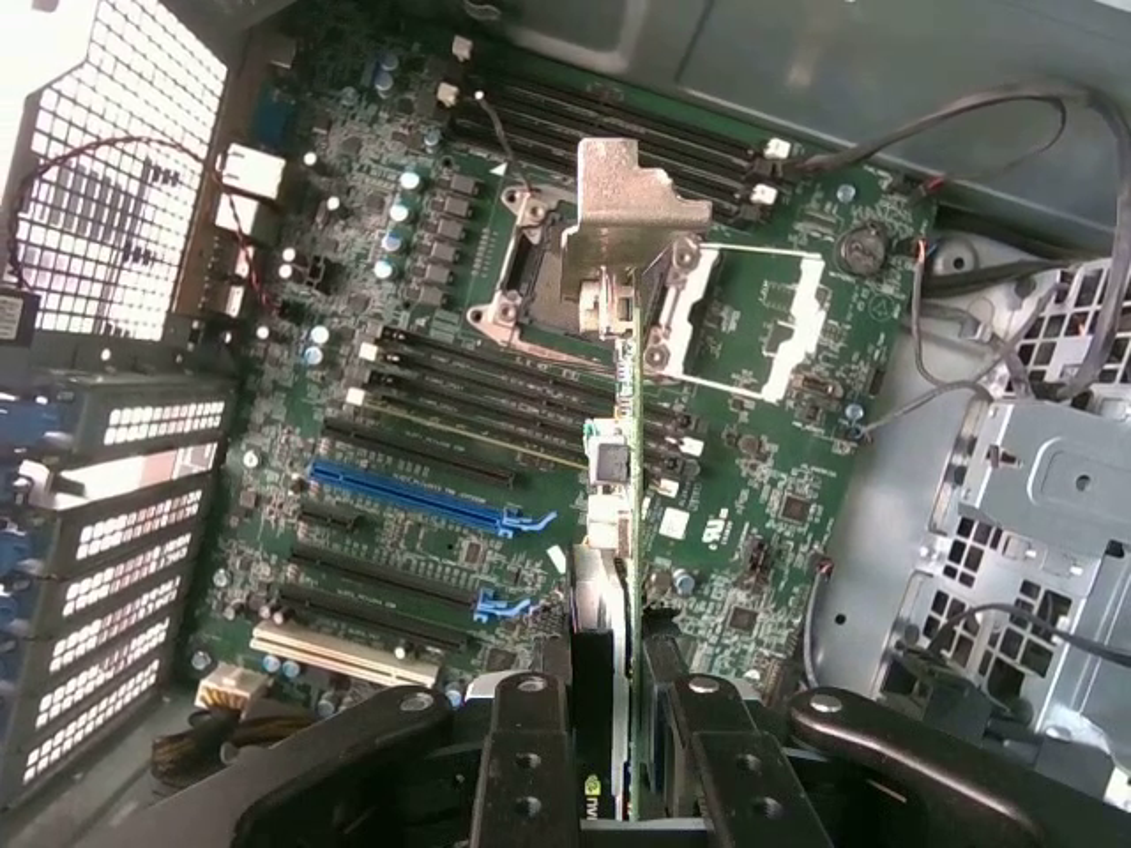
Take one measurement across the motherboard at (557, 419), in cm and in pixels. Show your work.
Actual size ~ 29.0 cm
Endpoints: (239, 326), (840, 502)
Size in pixels = sqrt((840 - 239)**2 + (502 - 326)**2) = 626 px
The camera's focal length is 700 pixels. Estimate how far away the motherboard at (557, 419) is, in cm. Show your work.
Distance from the camera = focal length * actual size / size in pixels = 700 * 29.0 / 626 = 32.4 cm
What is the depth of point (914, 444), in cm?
34.6
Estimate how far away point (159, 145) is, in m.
0.244
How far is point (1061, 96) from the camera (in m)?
0.222
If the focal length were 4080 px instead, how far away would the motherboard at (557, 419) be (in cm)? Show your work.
Distance from the camera = focal length * actual size / size in pixels = 4080 * 29.0 / 626 = 189.0 cm
